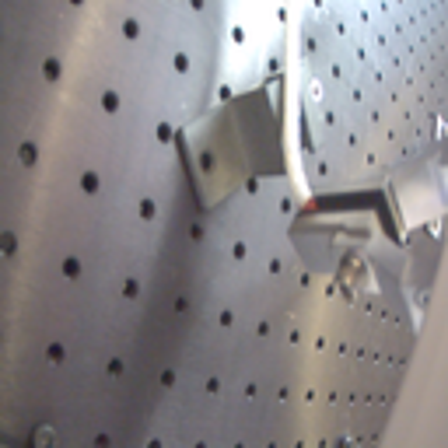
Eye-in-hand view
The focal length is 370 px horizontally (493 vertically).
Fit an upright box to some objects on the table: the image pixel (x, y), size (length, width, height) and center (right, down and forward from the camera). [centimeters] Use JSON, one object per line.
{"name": "metal bracket", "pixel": [225, 148], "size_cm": [3.6, 3.0, 2.8], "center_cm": [0.5, -2.3, 15.3]}

